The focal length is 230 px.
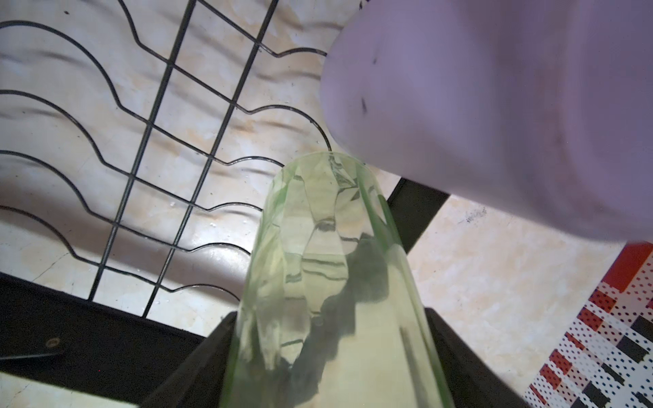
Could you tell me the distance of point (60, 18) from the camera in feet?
0.413

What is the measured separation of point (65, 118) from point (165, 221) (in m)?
0.081

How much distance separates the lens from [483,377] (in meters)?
0.064

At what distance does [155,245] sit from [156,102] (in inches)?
4.07

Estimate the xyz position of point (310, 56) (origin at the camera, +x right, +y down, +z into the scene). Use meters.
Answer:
(-0.012, -0.089, 0.152)

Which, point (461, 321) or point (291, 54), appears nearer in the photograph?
point (291, 54)

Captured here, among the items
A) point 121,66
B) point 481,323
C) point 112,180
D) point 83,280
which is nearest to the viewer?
point 121,66

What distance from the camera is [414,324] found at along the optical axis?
0.070 meters

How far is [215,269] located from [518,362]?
1.350 feet

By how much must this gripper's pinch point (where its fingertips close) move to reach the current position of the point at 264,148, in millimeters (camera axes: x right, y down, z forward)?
(-47, -86, 72)

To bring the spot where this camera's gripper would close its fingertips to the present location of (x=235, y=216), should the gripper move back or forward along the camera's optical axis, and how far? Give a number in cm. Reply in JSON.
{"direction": "forward", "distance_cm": 8.7}

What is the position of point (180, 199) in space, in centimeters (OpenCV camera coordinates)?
(-11.0, -0.1, 16.9)

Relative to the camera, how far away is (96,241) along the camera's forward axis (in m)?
0.176

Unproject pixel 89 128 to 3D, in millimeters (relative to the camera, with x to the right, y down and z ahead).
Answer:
(-152, -43, 145)

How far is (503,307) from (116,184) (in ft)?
1.313

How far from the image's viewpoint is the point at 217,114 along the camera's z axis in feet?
0.503

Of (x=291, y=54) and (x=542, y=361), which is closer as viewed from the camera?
(x=291, y=54)

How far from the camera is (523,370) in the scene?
325 millimetres

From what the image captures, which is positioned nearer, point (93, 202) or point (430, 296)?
point (93, 202)

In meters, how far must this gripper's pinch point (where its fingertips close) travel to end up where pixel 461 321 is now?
0.251

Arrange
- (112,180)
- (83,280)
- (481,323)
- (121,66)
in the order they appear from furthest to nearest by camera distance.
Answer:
(481,323) > (83,280) > (112,180) > (121,66)

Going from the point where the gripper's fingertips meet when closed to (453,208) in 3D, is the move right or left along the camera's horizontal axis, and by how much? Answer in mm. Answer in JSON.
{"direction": "right", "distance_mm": 120}

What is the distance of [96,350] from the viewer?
6.11 inches

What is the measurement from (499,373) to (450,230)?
0.809ft

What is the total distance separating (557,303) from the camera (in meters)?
0.288

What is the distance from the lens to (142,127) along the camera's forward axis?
149mm

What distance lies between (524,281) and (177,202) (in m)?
0.366
